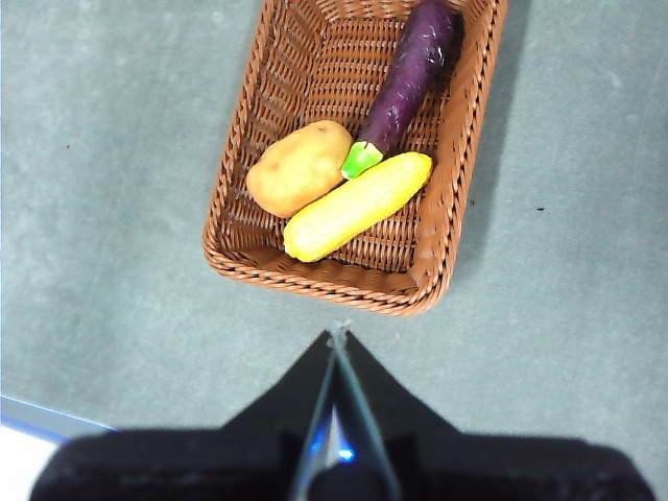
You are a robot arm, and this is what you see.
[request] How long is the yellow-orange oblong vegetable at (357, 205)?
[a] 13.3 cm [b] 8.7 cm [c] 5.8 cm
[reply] a
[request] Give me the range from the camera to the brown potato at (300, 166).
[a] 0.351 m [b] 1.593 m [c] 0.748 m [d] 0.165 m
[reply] a
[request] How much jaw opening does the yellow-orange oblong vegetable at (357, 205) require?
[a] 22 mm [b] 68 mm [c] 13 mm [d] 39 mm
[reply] d
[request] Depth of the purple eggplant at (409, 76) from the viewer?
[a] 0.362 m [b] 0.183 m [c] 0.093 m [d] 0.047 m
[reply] a
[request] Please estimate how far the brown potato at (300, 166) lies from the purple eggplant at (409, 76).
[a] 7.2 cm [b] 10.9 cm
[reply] b
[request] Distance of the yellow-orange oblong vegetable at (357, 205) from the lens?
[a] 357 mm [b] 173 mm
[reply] a
